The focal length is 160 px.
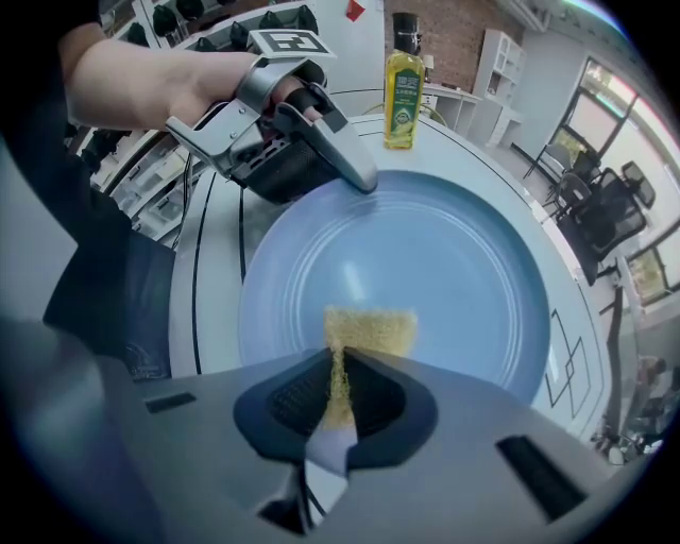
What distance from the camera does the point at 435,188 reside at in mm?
148

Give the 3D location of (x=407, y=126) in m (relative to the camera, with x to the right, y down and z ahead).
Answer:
(0.105, -0.217, 0.185)

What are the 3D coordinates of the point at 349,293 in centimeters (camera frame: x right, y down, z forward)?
(0.9, 2.1, 13.5)

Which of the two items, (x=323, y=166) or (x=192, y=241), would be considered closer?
(x=323, y=166)

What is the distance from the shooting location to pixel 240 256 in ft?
0.55

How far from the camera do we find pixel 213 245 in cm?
18.0

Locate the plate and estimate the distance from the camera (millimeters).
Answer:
(457, 266), 133 millimeters

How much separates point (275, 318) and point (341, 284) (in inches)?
2.46

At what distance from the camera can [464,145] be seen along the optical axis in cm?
23.5

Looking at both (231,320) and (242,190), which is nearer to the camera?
(231,320)

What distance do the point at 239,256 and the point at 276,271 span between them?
0.07 metres

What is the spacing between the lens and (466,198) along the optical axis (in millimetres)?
138

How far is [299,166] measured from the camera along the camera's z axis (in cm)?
13.7

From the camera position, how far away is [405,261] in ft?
0.46

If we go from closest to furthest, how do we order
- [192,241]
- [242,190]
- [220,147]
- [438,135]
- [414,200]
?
[220,147] < [414,200] < [192,241] < [242,190] < [438,135]

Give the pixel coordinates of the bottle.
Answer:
(404, 81)

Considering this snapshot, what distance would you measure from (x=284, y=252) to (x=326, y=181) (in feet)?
0.27

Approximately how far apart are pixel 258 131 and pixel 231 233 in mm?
135

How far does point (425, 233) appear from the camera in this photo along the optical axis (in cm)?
14.8

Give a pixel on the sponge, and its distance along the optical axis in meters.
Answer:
[370, 328], 0.113 meters
